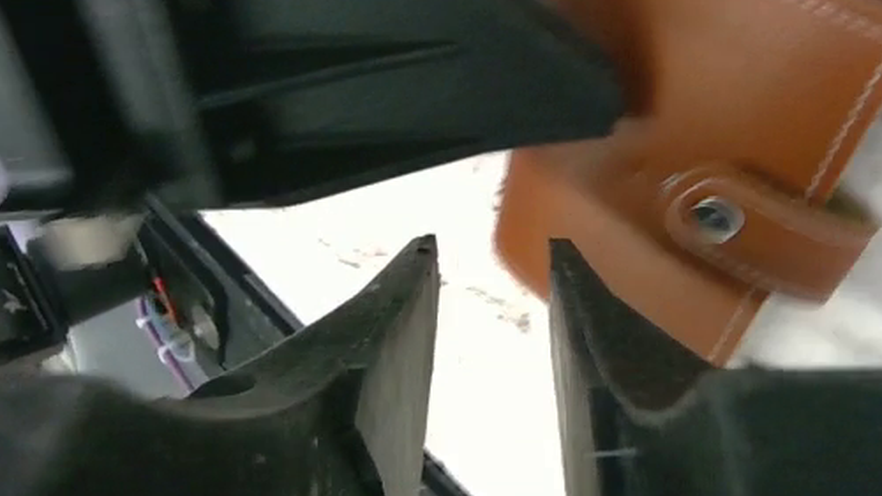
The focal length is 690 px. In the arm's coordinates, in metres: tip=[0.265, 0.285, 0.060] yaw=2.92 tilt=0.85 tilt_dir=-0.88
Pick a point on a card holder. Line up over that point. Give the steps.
Card holder: at (759, 46)
Spot straight below the gripper: (582, 203)
Gap right in the picture ≈ 0.041 m
Gap up in the picture ≈ 0.045 m
Picture right, in the arm's axes = (cos(yaw), sin(yaw)) = (cos(2.92), sin(2.92)) = (-0.976, 0.220)
Picture up, in the arm's axes = (-sin(yaw), cos(yaw)) = (-0.220, -0.976)
Move = gap right * picture right + gap up * picture up = 0.041 * (-0.976, 0.220) + 0.045 * (-0.220, -0.976) = (-0.050, -0.035) m
Goal = tip + move = (0.265, 0.285) + (-0.050, -0.035) = (0.215, 0.250) m
Length of the move = sqrt((-0.050)^2 + (-0.035)^2) = 0.061 m
Lined up already (within 0.02 m)? 0.061 >= 0.02, so no
